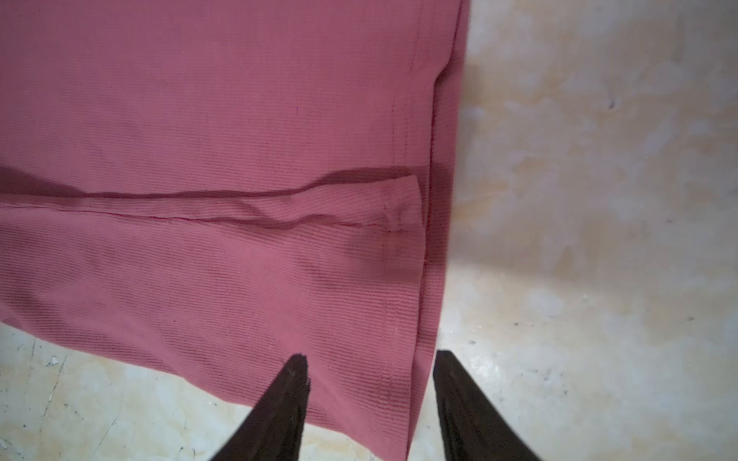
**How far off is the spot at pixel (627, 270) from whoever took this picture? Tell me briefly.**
The z-distance from the camera to the spot at pixel (627, 270) is 12.0 centimetres.

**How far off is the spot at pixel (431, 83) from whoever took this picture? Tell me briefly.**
The z-distance from the camera to the spot at pixel (431, 83) is 12.0 centimetres.

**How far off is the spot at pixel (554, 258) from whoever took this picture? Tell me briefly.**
The z-distance from the camera to the spot at pixel (554, 258) is 12.5 centimetres.

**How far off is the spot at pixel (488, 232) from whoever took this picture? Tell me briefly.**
The z-distance from the camera to the spot at pixel (488, 232) is 12.9 centimetres.

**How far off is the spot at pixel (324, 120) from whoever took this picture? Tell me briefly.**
The z-distance from the camera to the spot at pixel (324, 120) is 13.4 centimetres.

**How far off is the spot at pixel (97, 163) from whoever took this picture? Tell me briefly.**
The z-distance from the camera to the spot at pixel (97, 163) is 16.5 centimetres.

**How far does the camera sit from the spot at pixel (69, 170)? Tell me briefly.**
The range from the camera to the spot at pixel (69, 170) is 17.0 centimetres.

